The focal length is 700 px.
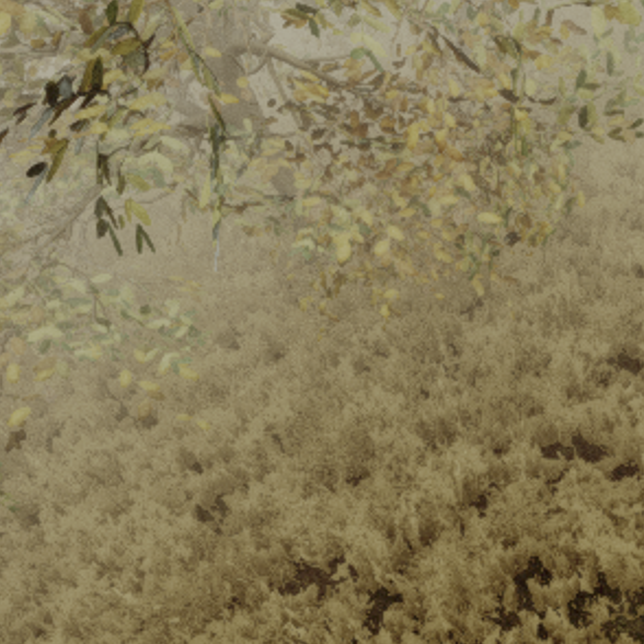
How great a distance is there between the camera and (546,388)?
5822mm

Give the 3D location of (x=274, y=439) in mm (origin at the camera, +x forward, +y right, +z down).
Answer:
(7207, -406, 1188)

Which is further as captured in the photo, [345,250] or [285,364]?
[285,364]

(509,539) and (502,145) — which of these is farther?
(502,145)

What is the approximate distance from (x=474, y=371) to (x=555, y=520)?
7.34 feet

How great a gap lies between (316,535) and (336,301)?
118 inches

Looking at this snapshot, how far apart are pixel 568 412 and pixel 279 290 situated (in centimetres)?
451

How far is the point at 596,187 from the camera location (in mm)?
8224

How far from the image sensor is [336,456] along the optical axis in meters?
6.16

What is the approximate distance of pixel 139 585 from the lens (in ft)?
20.1

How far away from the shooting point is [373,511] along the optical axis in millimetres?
5569

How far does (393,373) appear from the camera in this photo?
6.65m

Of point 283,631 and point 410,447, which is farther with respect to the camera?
point 410,447

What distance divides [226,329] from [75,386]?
1.77 metres

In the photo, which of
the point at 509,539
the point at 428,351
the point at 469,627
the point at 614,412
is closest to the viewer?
the point at 469,627

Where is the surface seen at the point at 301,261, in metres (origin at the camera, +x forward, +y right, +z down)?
(9.18, -0.18, -0.75)

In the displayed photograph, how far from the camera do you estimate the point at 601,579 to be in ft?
15.5

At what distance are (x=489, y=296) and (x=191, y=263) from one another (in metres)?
4.52

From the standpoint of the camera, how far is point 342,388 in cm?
684

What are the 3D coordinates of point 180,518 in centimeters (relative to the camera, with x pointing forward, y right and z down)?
(625, -113, 168)

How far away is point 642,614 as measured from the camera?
4.41 m

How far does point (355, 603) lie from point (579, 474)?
6.47ft

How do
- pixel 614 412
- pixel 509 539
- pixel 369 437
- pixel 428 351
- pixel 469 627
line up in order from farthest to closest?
pixel 428 351 > pixel 369 437 > pixel 614 412 > pixel 509 539 > pixel 469 627
